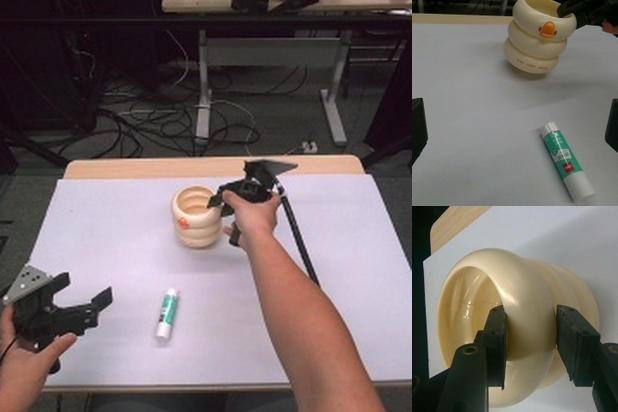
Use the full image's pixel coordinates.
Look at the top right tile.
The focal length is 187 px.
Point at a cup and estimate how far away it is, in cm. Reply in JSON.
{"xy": [536, 40], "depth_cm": 28.1}
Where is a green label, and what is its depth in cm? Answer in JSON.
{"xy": [562, 156], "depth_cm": 22.3}
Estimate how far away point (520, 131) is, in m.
0.262
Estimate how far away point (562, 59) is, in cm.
42.8
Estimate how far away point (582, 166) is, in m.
0.245
